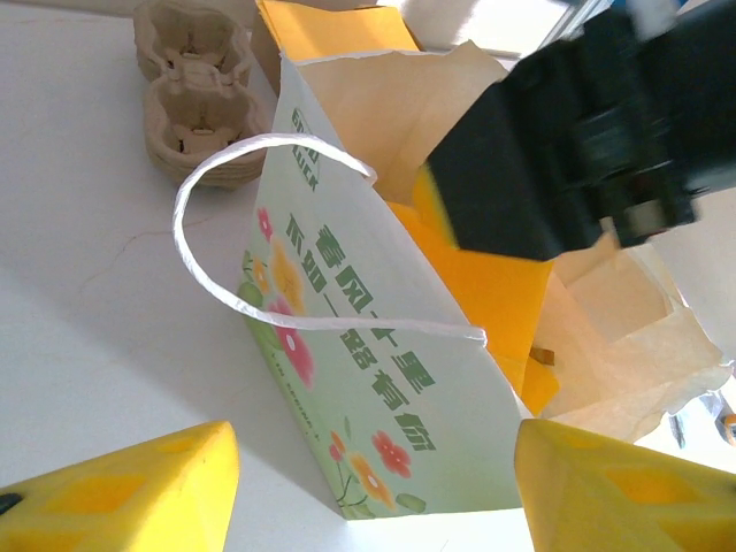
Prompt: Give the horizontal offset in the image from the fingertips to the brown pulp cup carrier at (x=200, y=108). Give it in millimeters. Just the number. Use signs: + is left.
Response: +165

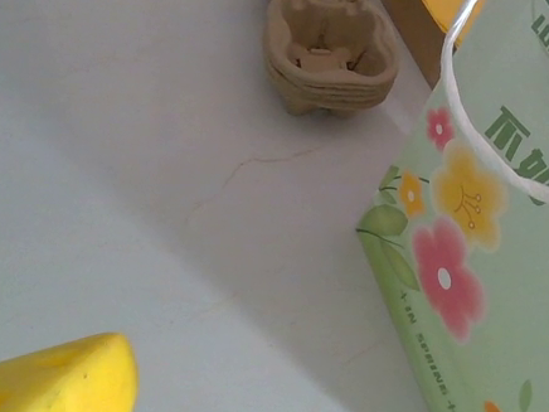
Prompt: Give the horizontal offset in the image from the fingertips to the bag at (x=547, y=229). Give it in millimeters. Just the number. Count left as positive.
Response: -81

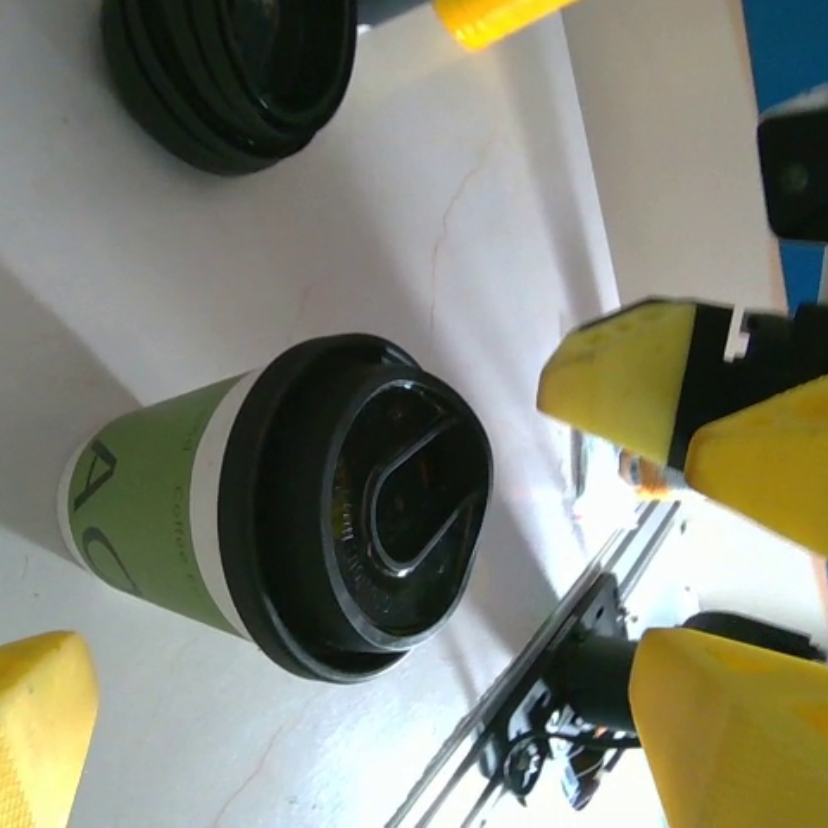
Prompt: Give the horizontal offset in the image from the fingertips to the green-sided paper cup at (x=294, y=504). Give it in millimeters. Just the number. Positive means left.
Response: +14

